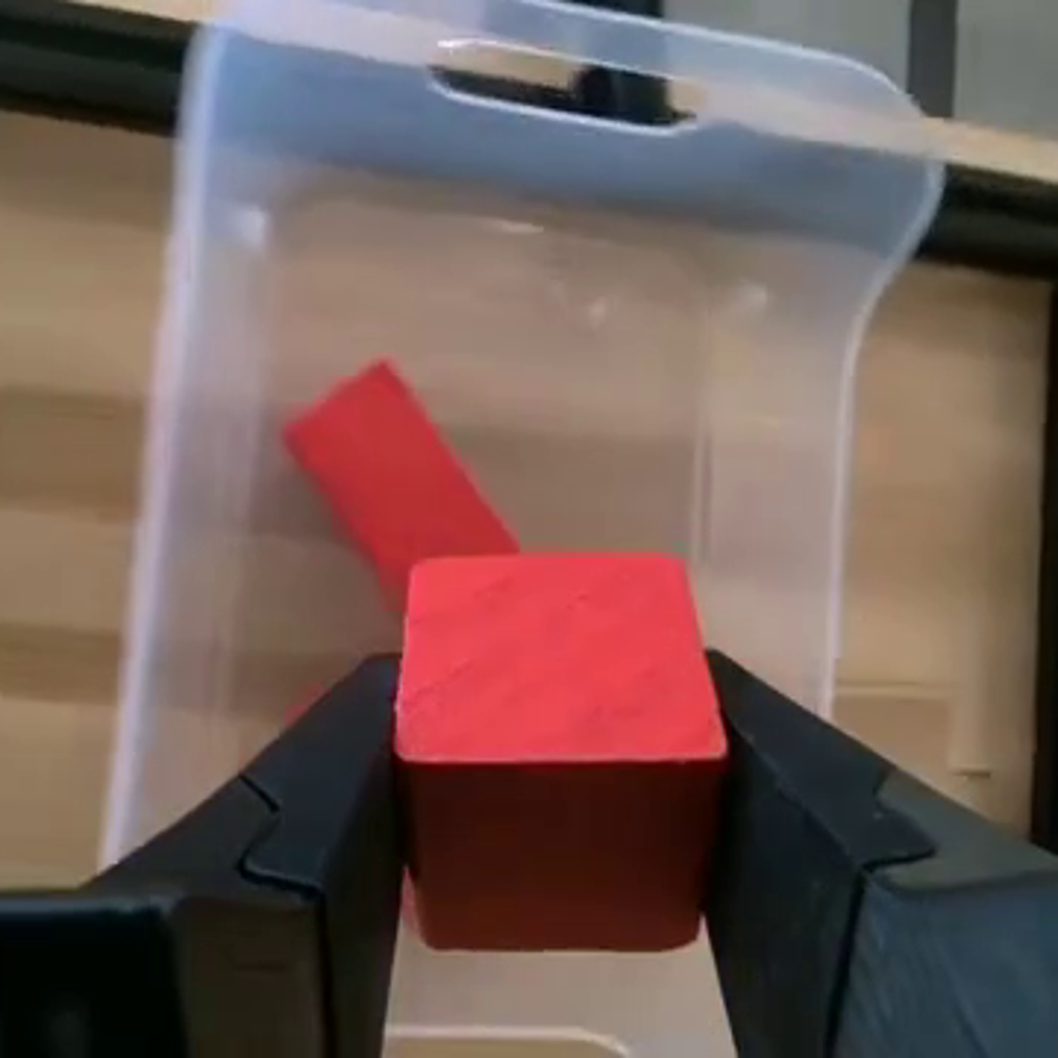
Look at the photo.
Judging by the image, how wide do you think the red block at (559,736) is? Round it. 3 centimetres
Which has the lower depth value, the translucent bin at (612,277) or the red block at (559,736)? The red block
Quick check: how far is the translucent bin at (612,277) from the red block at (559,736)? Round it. 20 centimetres
